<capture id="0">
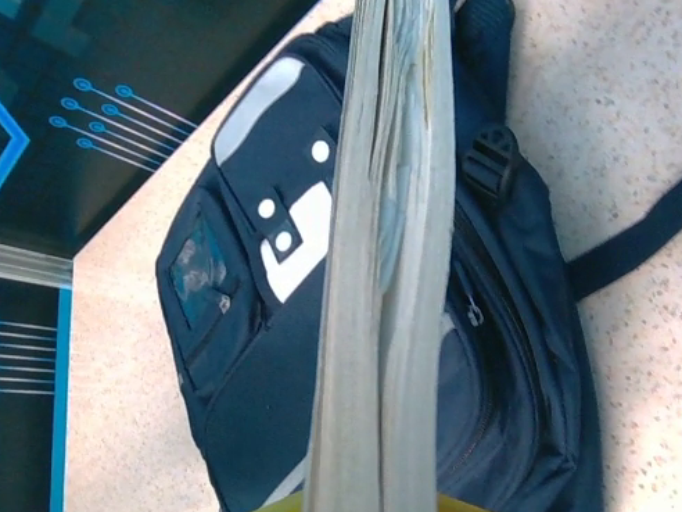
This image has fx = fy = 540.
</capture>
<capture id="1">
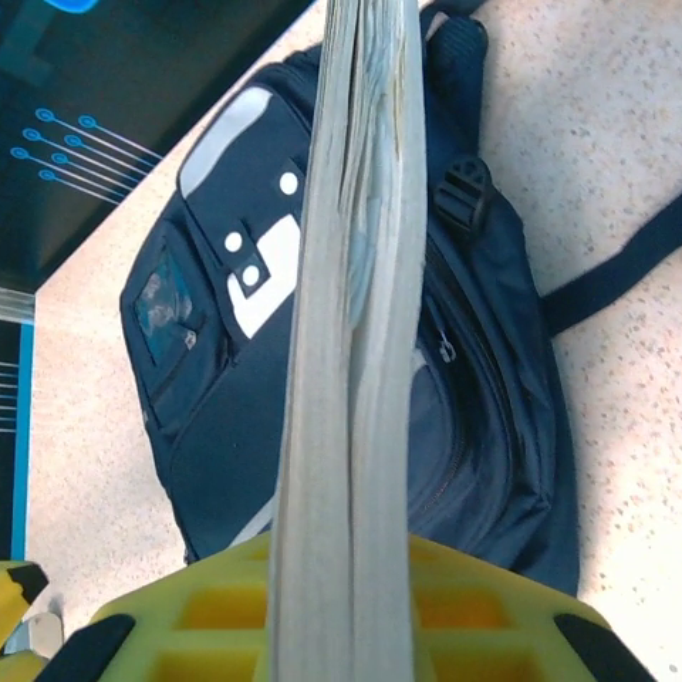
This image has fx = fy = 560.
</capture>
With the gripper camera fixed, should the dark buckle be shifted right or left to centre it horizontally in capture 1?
left
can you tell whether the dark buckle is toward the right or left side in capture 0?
right
